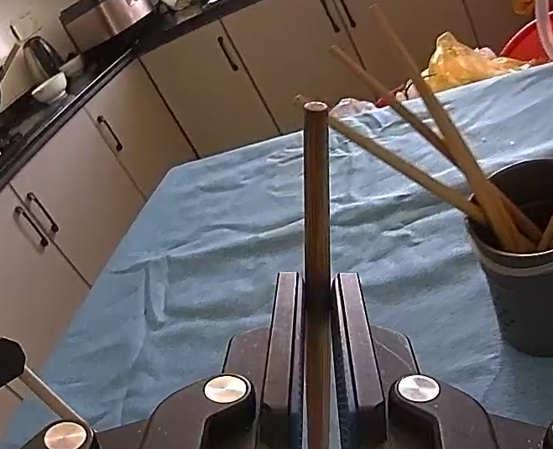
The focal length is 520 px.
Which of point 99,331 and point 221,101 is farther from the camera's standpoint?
point 221,101

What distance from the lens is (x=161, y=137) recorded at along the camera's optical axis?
1786 mm

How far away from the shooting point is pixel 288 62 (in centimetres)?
160.8

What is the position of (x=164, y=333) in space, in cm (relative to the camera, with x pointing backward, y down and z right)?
(-48.5, 10.7, -10.9)

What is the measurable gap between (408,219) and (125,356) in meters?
0.301

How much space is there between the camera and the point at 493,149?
0.469 meters

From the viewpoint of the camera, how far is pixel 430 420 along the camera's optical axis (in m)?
0.071

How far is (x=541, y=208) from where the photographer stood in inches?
11.36

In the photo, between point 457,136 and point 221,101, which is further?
point 221,101

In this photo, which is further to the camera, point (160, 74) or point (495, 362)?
point (160, 74)

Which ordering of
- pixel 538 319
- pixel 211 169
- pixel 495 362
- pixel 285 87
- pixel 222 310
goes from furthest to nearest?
1. pixel 285 87
2. pixel 211 169
3. pixel 222 310
4. pixel 495 362
5. pixel 538 319

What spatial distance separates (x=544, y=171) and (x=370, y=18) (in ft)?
4.294

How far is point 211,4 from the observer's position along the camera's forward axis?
1.598 m

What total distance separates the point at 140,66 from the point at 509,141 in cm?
152.5

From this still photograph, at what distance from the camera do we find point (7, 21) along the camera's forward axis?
1.819 meters

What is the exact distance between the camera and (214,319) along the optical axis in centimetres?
47.0

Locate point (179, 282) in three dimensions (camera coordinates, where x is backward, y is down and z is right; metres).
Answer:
(-0.542, 0.063, -0.103)

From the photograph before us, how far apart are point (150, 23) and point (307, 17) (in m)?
0.660

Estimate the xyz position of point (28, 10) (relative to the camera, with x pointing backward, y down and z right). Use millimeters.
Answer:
(-1921, -892, -1106)

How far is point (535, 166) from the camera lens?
28.1 cm

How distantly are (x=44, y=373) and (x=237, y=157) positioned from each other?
15.26 inches

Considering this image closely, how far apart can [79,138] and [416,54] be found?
1.053 metres

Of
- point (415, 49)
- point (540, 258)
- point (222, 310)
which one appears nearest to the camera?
point (540, 258)
